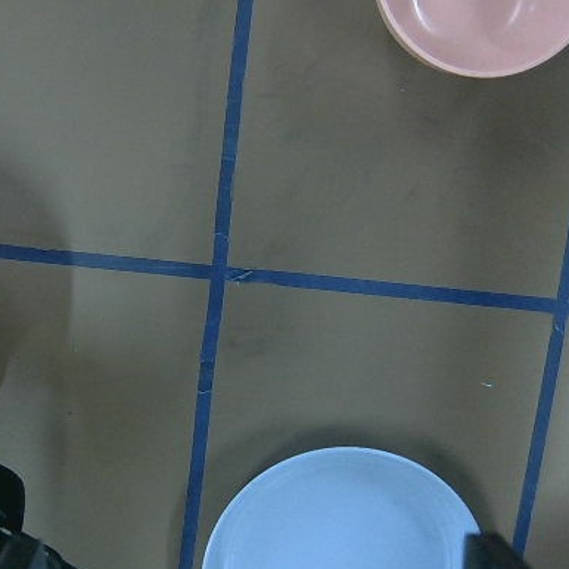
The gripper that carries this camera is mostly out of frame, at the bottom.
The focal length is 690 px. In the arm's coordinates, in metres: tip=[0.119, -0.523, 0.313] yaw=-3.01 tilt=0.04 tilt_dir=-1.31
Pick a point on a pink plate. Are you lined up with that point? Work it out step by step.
Pink plate: pixel (479, 14)
Where the gripper would land: (220, 354)
Offset right in the image ≈ 0.170 m
Offset up in the image ≈ 0.219 m
Image right, in the arm's axes = (cos(yaw), sin(yaw)) = (cos(-3.01), sin(-3.01)) = (-0.991, -0.131)
Image up, in the arm's axes = (-sin(yaw), cos(yaw)) = (0.131, -0.991)
Move = offset right * image right + offset up * image up = 0.170 * (-0.991, -0.131) + 0.219 * (0.131, -0.991) = (-0.140, -0.239) m
Target = tip + move = (0.119, -0.523) + (-0.140, -0.239) = (-0.021, -0.762) m
Length of the move = sqrt((-0.140)^2 + (-0.239)^2) = 0.277 m
Lined up (within 0.02 m)? 0.277 >= 0.02, so no
